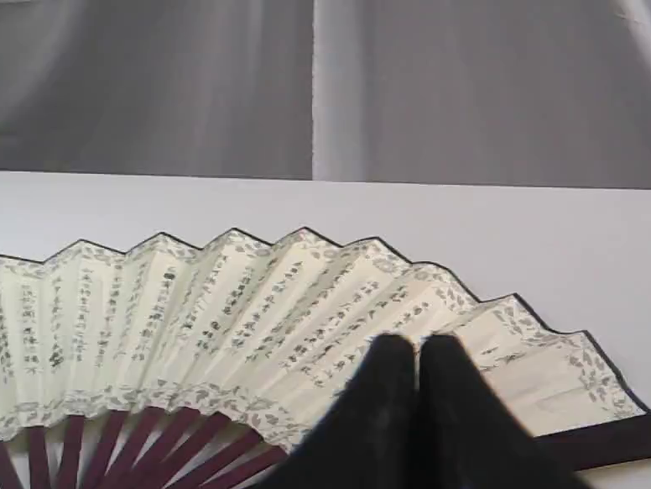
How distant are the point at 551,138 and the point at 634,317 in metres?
0.986

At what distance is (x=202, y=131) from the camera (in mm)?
1501

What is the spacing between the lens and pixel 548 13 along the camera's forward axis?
1.314 metres

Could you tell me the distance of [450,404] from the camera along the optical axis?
9.1 cm

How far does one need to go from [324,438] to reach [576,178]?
1.451 metres

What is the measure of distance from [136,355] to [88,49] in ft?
3.755

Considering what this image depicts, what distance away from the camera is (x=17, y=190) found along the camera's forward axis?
0.699m

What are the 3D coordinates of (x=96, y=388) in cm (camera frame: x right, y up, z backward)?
(-12.3, -7.8, -43.9)

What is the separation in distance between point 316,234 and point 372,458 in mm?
495

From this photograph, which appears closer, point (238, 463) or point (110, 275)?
point (238, 463)

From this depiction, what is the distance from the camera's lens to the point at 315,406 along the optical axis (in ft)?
1.344

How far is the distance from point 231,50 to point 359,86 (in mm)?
245

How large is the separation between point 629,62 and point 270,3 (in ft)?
2.178

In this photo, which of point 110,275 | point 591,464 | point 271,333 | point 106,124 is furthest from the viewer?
point 106,124

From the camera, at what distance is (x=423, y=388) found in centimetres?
9.6

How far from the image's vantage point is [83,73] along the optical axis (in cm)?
149.3

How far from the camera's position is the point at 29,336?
1.611 ft

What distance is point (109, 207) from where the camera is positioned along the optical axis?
0.661 metres

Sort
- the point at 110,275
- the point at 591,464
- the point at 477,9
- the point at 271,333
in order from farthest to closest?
the point at 477,9, the point at 110,275, the point at 271,333, the point at 591,464

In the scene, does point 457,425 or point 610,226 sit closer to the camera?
point 457,425

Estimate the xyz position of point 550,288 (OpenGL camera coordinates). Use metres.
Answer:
(0.158, -0.031, -0.521)

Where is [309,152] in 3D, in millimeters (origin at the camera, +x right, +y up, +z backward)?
(-30, 179, -1484)

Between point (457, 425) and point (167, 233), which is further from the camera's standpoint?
point (167, 233)
